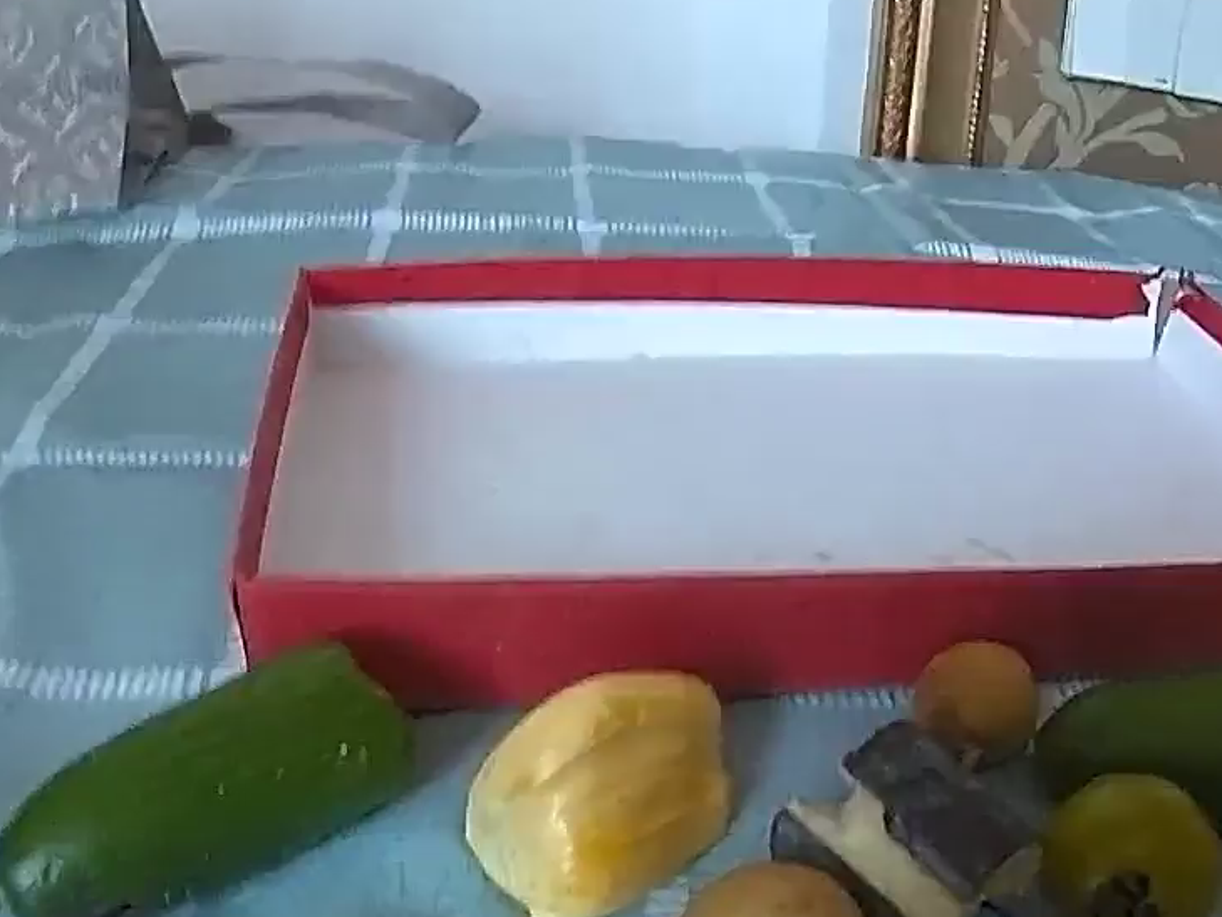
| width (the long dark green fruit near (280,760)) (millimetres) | 32 |
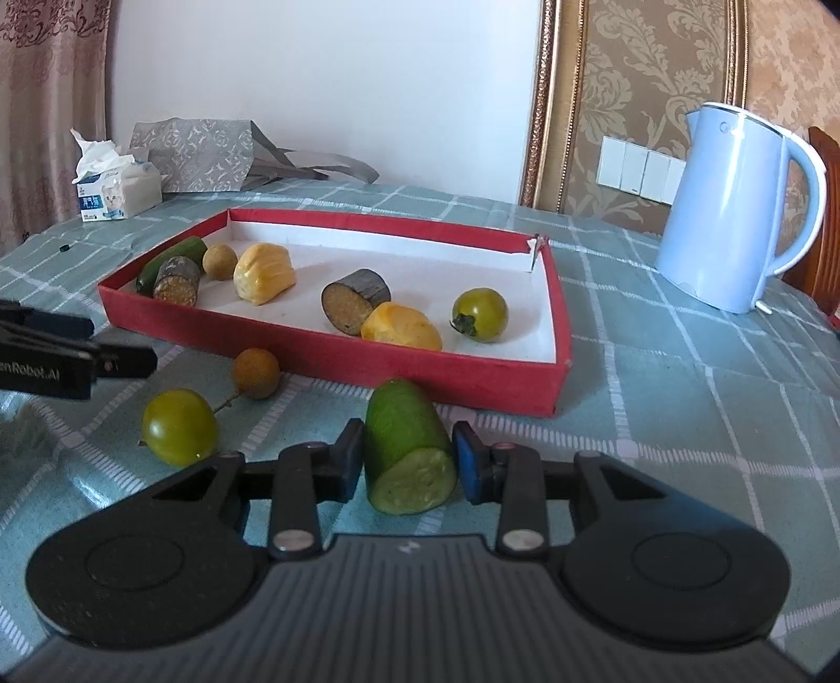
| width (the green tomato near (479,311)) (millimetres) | 34 |
